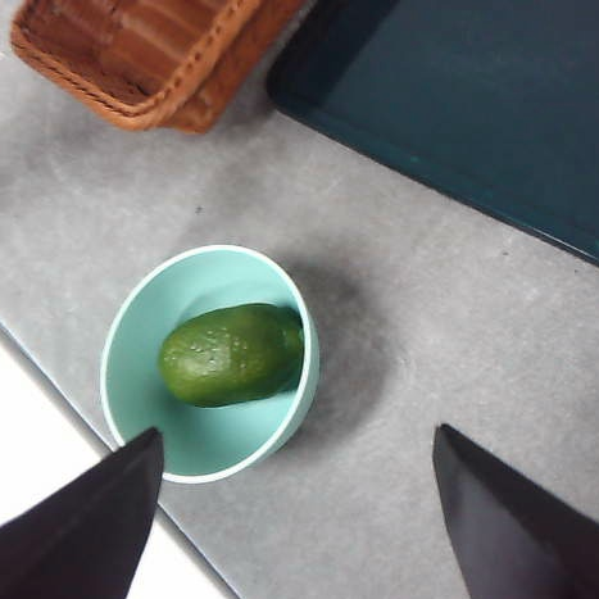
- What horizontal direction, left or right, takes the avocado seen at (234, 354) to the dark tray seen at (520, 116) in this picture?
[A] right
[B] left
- A
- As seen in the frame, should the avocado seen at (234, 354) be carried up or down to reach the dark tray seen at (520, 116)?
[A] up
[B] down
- A
